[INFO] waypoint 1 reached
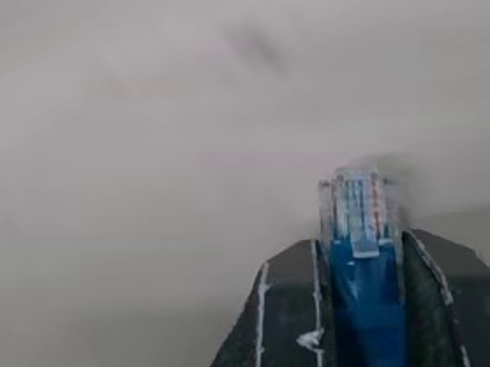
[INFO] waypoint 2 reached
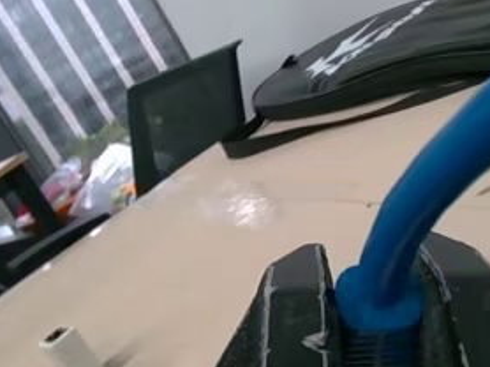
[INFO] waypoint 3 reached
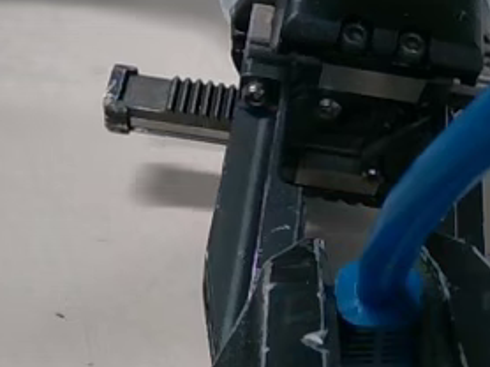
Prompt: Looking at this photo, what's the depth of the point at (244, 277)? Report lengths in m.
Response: around 0.105 m

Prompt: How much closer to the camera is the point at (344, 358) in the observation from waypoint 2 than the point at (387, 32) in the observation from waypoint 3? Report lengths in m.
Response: 0.028 m

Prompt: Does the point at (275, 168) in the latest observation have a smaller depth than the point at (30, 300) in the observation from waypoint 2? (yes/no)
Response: yes

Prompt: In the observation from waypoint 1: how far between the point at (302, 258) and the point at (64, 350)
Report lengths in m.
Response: around 0.036 m

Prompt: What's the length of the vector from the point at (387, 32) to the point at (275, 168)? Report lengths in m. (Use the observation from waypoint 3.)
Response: around 0.027 m

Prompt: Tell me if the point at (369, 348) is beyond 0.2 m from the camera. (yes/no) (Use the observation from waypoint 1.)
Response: no

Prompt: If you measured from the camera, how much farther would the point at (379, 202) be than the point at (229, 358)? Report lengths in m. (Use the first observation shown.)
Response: around 0.031 m

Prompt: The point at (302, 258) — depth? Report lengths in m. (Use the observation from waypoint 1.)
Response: around 0.090 m

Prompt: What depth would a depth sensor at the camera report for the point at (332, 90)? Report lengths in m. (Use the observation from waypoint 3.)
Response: around 0.111 m

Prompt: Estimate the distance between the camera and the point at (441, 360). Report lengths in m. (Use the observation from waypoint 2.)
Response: around 0.069 m

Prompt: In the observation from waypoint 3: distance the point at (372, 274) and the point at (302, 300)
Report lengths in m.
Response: around 0.008 m

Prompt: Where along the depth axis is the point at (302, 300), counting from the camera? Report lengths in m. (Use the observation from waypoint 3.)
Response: around 0.074 m

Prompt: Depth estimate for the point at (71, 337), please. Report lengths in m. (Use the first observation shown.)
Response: around 0.100 m

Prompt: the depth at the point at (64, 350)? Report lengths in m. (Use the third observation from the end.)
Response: around 0.099 m

